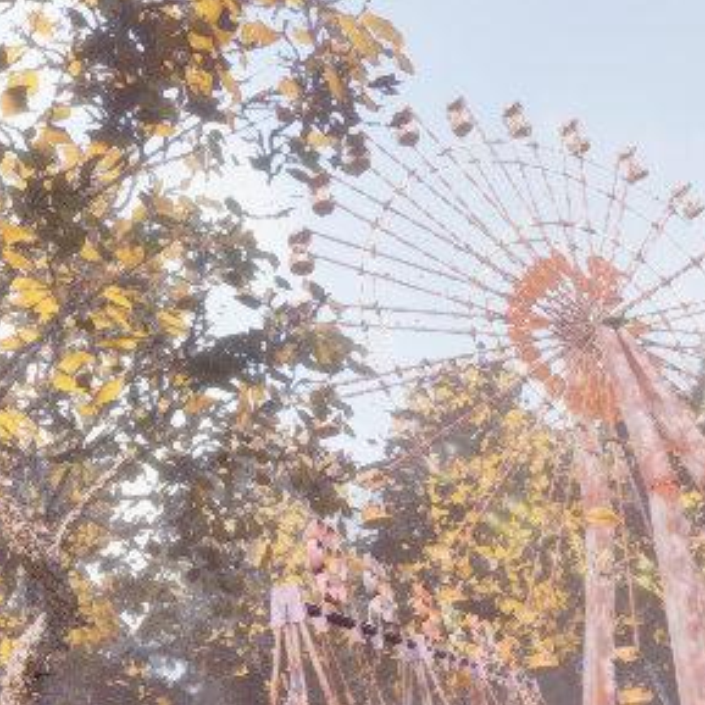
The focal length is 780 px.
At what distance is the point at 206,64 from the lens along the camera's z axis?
18.2 meters

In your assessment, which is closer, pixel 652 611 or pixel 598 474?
pixel 598 474

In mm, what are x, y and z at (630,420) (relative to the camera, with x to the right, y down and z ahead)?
(16574, 4042, 48015)

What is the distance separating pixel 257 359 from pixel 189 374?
2074 millimetres

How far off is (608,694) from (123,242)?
36697 millimetres

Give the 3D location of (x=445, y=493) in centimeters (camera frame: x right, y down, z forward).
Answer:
(584, 911, 5120)

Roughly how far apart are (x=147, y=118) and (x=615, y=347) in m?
39.3

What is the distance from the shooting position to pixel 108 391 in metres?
20.7

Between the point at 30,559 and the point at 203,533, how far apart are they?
48.1 feet

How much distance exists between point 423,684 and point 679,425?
3945 cm

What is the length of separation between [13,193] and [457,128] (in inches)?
1892

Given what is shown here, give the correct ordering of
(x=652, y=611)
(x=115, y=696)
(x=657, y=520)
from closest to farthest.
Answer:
(x=657, y=520) → (x=115, y=696) → (x=652, y=611)

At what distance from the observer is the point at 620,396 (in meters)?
49.2

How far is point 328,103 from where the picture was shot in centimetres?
2164

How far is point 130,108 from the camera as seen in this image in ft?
62.2

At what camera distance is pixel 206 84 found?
1993cm

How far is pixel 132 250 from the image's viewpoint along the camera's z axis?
24202 millimetres

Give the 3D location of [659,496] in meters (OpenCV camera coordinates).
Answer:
(16.97, 7.95, 44.61)

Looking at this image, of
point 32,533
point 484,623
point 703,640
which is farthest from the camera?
point 484,623

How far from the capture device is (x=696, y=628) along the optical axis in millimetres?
39815

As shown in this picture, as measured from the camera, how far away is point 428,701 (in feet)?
44.9

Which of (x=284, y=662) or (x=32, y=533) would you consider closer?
(x=32, y=533)
